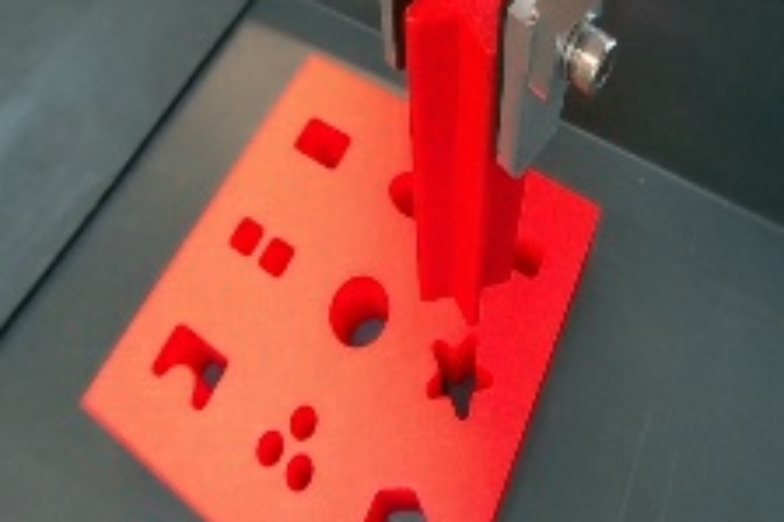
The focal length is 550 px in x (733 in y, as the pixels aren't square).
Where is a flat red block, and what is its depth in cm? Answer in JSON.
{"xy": [211, 313], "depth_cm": 32.9}
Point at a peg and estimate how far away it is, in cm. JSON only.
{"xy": [467, 120], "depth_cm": 13.7}
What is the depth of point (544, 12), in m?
0.109
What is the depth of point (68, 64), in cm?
40.9
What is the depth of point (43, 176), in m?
0.398
